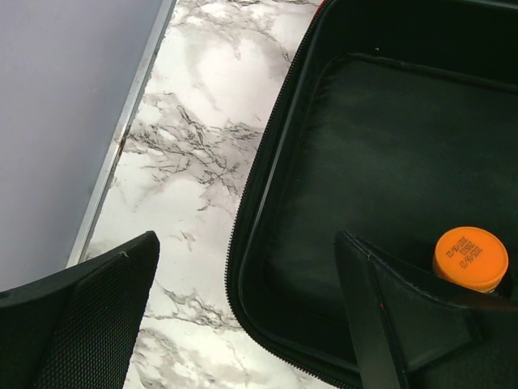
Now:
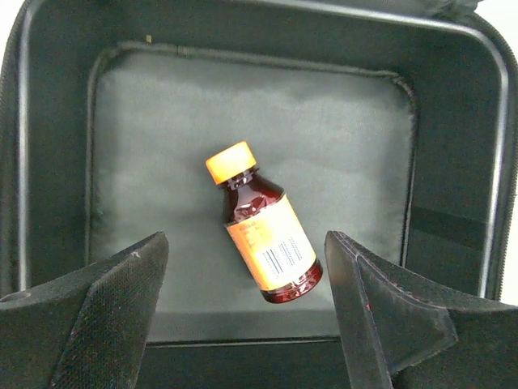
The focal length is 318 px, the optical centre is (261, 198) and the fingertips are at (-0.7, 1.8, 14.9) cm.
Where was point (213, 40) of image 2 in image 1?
[433, 54]
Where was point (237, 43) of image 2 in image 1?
[453, 60]
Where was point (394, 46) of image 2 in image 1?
out of view
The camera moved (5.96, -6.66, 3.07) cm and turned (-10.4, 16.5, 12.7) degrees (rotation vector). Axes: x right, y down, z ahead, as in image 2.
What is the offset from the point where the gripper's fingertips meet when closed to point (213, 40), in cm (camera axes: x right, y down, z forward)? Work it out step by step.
Match in image 1: (433, 54)
Lens distortion: small
Without the rotation = (433, 54) rotated by (10.4, -16.5, -12.7) degrees = (299, -30)
Shift in x = 299 - 213 = 86 px
Pixels from centre = 299 - 261 = 38 px
Depth = (focal length * move right - pixels from centre * move ahead) / shift = (318 * 5.96 - 38 * 3.07) / 86 = (1895.28 - 116.66) / 86 = 1778.62 / 86 = 20.7 cm
Right of the camera = (x - centre x) * depth / focal length = (213 - 261) * 20.7 / 318 = -3.1 cm
Down from the camera = (y - centre y) * depth / focal length = (40 - 198) * 20.7 / 318 = -10.3 cm
Offset = (right, down, depth) - fingertips = (-3.1, -10.3, 20.7) - (-0.7, 1.8, 14.9) = (-2.4, -12.1, 5.8) cm
Between the fingers? no
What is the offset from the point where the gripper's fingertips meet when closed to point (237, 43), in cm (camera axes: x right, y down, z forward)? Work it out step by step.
Match in image 1: (453, 60)
Lens distortion: small
Without the rotation = (453, 60) rotated by (10.4, -16.5, -12.7) degrees = (318, -25)
Shift in x = 318 - 237 = 81 px
Pixels from centre = 318 - 261 = 57 px
Depth = (focal length * move right - pixels from centre * move ahead) / shift = (318 * 5.96 - 57 * 3.07) / 81 = (1895.28 - 174.99) / 81 = 1720.29 / 81 = 21.2 cm
Right of the camera = (x - centre x) * depth / focal length = (237 - 261) * 21.2 / 318 = -1.6 cm
Down from the camera = (y - centre y) * depth / focal length = (43 - 198) * 21.2 / 318 = -10.3 cm
Offset = (right, down, depth) - fingertips = (-1.6, -10.3, 21.2) - (-0.7, 1.8, 14.9) = (-0.9, -12.1, 6.3) cm
Between the fingers? no
